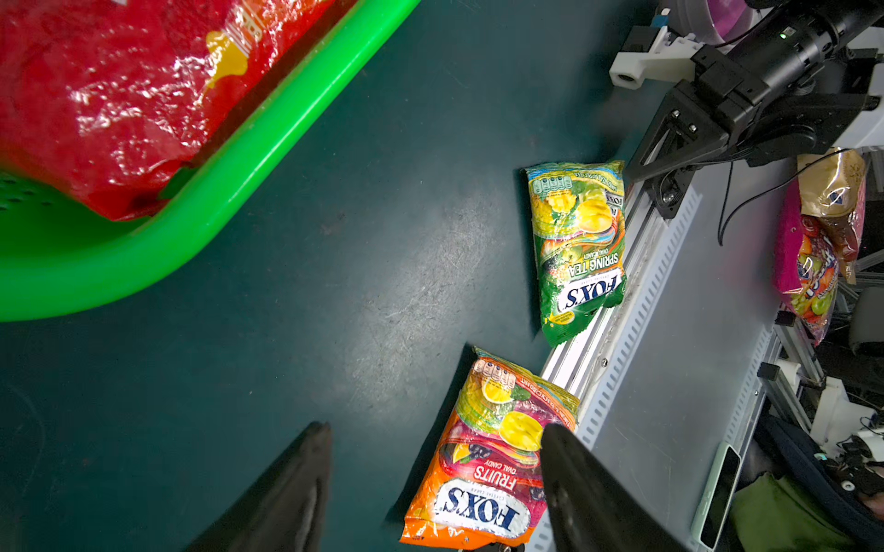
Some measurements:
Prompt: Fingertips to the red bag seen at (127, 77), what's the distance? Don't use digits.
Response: Fifteen centimetres

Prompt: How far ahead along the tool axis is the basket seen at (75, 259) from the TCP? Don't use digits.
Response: Three centimetres

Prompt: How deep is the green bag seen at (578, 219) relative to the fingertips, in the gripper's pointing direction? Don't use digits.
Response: Twenty-three centimetres

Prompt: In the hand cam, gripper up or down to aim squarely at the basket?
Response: Up

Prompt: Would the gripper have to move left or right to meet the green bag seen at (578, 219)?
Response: Right

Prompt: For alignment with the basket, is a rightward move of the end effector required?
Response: No

